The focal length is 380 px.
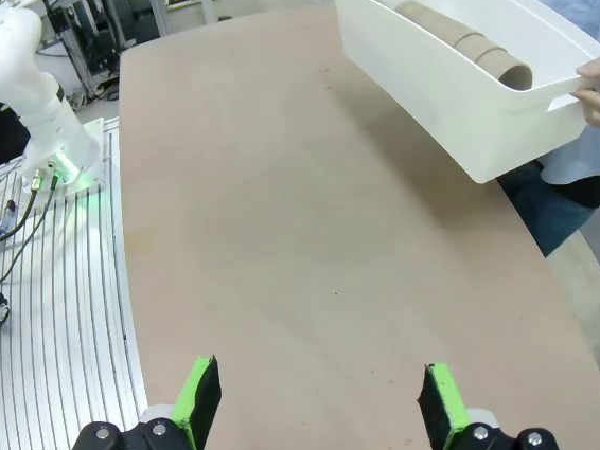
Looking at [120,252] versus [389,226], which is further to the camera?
[120,252]

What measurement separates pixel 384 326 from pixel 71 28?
2.33 metres

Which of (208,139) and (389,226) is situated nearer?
(389,226)

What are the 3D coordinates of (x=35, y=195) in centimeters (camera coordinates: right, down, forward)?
(-58.5, -7.4, 70.5)

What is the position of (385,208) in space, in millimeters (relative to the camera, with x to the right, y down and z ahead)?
(126, -26, 555)

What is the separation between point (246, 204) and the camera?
56.7 centimetres

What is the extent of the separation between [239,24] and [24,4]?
5.649ft

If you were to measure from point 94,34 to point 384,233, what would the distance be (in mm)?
2463

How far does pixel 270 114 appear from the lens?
670 mm

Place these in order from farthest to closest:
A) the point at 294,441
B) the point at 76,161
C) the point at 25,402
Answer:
1. the point at 76,161
2. the point at 25,402
3. the point at 294,441

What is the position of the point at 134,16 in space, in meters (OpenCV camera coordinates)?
(-1.194, -1.538, 2.320)

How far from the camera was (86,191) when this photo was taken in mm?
780

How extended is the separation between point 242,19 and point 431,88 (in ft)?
2.21

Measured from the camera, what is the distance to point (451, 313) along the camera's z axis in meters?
0.46

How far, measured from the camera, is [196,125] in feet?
2.19

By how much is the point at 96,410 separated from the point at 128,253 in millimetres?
286

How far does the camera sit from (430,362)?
431 mm

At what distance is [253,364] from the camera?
1.448 ft

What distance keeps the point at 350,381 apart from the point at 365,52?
0.44 m

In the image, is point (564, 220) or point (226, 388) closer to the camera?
point (226, 388)

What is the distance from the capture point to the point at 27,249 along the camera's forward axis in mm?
703

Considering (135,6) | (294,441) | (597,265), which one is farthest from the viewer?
(135,6)

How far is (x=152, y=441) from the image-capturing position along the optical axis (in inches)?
3.10
